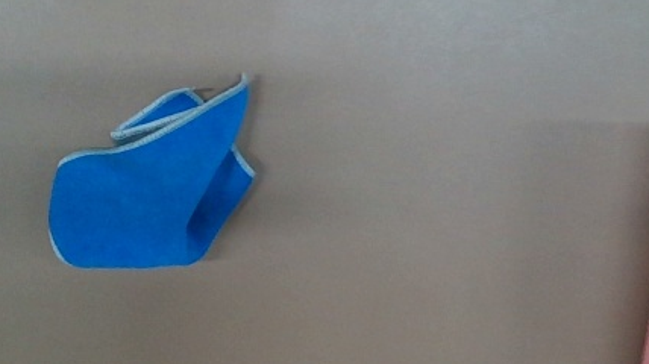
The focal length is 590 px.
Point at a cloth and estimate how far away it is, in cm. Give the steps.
Pixel: (149, 191)
Edge pixels: (54, 176), (250, 169)
Span in pixels = sqrt((250 - 54)**2 + (176 - 169)**2) = 196 px
Actual span ~ 17.0 cm
Depth = focal length * actual span / span in pixels = 590 * 17.0 / 196 = 51.2 cm
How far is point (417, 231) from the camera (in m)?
0.538
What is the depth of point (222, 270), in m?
0.552
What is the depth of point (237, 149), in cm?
52.2
